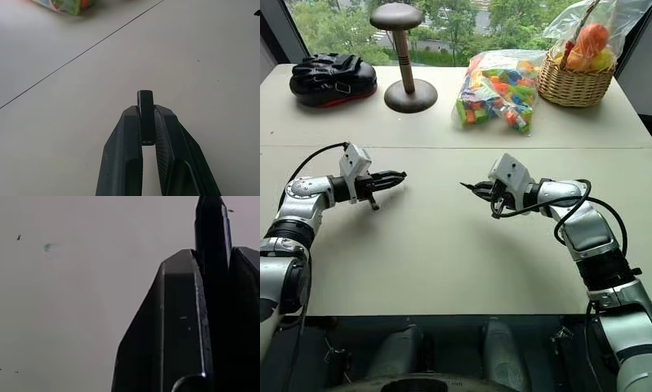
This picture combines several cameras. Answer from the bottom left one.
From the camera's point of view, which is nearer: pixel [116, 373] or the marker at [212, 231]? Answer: Pixel [116, 373] is closer to the camera.
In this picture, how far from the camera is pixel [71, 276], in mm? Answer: Approximately 150 millimeters.
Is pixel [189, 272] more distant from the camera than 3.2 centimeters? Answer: yes
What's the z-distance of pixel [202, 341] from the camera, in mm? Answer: Roughly 63 millimeters from the viewpoint.
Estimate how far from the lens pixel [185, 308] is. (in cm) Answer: Approximately 6.8 centimeters.
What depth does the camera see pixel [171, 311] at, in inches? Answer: Roughly 2.7 inches.
